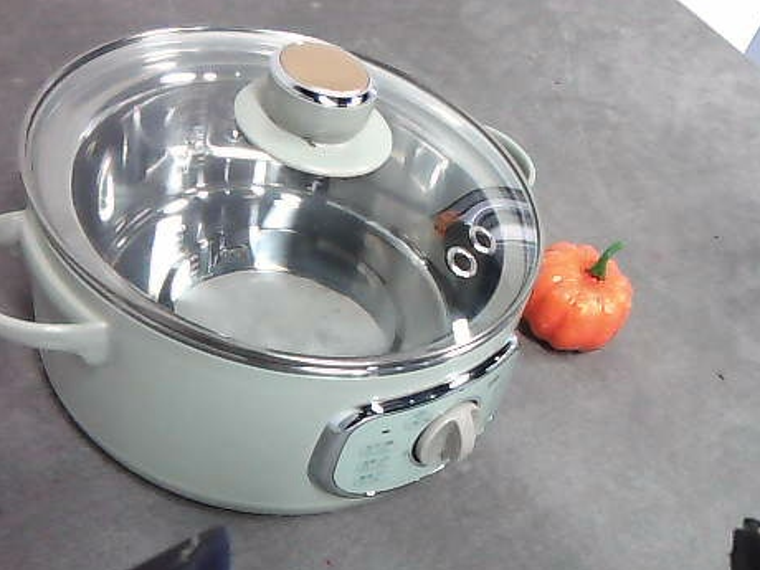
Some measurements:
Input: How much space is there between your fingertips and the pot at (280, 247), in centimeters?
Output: About 39.6 centimeters.
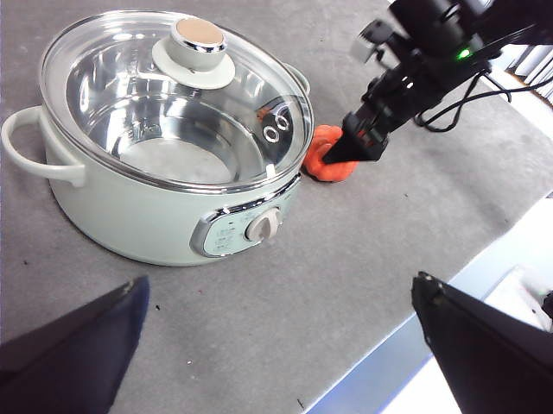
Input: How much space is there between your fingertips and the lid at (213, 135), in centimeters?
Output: About 38.6 centimeters.
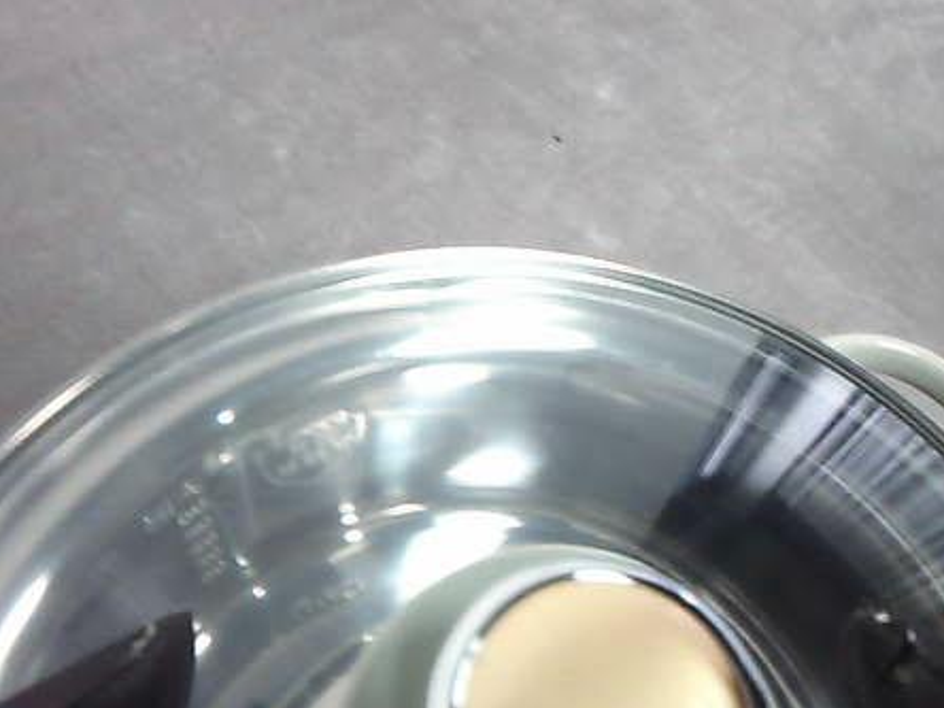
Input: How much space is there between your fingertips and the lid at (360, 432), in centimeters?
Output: About 10.4 centimeters.
